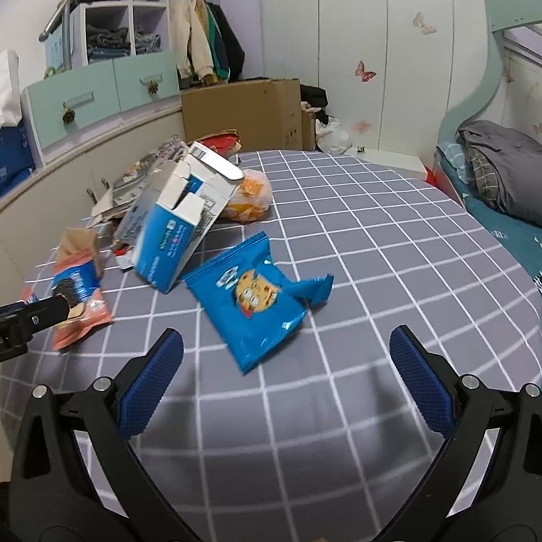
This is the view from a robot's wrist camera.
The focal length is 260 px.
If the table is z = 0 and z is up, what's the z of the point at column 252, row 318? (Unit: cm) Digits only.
2.0
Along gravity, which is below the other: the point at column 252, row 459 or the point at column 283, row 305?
point at column 252, row 459
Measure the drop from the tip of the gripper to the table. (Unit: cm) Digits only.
2.9
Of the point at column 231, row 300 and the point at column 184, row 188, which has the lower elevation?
point at column 231, row 300
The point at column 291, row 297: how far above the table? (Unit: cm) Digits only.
2.5
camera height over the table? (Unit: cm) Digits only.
14.0
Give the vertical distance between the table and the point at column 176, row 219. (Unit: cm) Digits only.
4.9
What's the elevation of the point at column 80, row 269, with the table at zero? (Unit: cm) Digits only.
2.4
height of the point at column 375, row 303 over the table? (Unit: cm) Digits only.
0.0
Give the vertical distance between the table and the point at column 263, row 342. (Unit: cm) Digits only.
1.5
